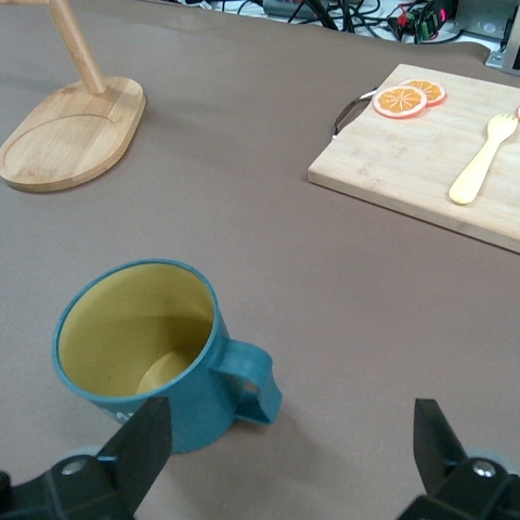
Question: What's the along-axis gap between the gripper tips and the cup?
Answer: I'd say 121 mm.

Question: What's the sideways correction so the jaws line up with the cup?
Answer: From here, 107 mm left.

